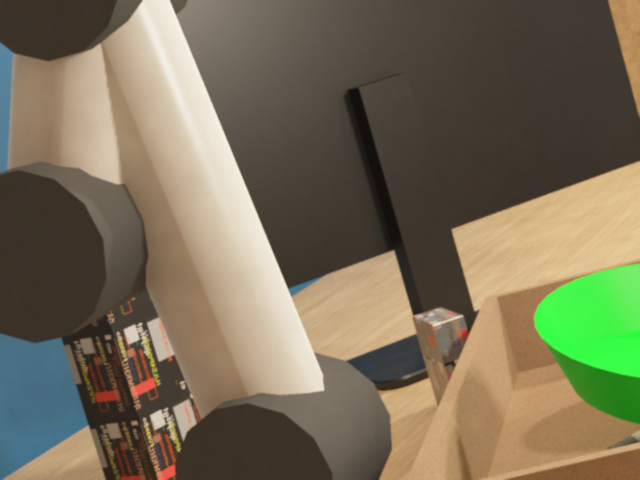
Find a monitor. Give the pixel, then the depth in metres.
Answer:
[408, 128], 1.875 metres

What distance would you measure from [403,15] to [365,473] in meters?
0.76

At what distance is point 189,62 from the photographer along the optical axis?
1.22 m

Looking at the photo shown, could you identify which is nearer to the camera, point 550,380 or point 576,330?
point 576,330

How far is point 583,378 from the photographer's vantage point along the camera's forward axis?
1.28 m

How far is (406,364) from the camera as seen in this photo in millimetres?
1865

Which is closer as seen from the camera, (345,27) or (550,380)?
(550,380)

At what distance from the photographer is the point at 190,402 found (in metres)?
1.59

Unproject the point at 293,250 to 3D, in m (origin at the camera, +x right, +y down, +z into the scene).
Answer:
(-0.026, 0.010, 1.852)

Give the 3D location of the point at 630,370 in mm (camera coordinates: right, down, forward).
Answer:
(219, 92, 1350)

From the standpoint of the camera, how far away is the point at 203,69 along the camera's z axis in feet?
5.95

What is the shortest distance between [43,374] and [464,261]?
2.098 feet

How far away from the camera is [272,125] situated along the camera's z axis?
1843 mm

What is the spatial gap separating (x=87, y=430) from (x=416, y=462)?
2.904 ft

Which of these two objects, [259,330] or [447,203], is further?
[447,203]

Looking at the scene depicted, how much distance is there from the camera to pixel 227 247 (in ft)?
3.97

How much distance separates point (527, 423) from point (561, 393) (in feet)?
0.25

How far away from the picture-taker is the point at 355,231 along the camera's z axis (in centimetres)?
188.0
